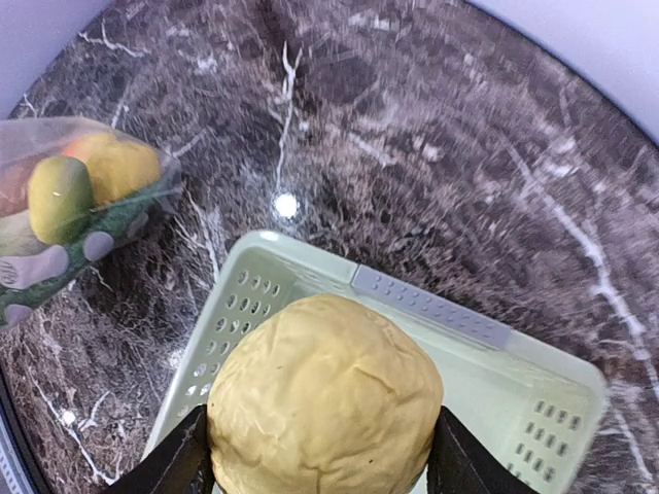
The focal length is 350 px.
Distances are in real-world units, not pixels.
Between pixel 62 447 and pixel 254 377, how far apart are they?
37.7 cm

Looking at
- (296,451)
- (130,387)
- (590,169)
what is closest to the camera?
(296,451)

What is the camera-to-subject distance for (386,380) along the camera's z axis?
3.03 inches

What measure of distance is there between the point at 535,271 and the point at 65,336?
44.0cm

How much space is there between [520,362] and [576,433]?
52 mm

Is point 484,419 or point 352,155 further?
point 352,155

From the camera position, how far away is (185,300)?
0.275 m

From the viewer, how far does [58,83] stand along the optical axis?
43.5cm

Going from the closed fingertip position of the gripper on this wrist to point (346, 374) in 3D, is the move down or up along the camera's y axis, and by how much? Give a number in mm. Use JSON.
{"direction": "up", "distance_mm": 24}

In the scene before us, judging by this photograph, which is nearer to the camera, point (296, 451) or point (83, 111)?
point (296, 451)

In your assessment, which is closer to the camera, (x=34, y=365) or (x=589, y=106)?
(x=589, y=106)

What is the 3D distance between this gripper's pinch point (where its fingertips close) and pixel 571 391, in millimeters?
141

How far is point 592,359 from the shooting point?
0.193 meters

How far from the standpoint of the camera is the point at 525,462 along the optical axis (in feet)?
0.518

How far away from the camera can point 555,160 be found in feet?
0.762

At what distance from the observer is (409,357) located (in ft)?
0.278

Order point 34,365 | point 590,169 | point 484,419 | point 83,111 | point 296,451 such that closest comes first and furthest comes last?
1. point 296,451
2. point 484,419
3. point 590,169
4. point 34,365
5. point 83,111

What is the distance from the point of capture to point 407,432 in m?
0.075

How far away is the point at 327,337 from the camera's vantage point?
0.270ft

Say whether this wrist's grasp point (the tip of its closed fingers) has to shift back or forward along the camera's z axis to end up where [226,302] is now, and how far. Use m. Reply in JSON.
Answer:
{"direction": "forward", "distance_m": 0.091}

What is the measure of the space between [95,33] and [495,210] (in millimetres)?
658

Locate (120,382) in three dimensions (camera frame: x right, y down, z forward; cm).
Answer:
(-18.2, 12.3, 27.2)

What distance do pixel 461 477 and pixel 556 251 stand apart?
0.700 feet

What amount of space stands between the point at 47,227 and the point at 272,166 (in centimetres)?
19.0

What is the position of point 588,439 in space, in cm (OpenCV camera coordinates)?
(12.9, 9.2, 11.7)

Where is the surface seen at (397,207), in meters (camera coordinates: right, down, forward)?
(0.057, -0.030, 0.253)

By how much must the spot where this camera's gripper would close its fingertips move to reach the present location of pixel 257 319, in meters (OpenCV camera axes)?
(-0.039, -0.007, 0.122)
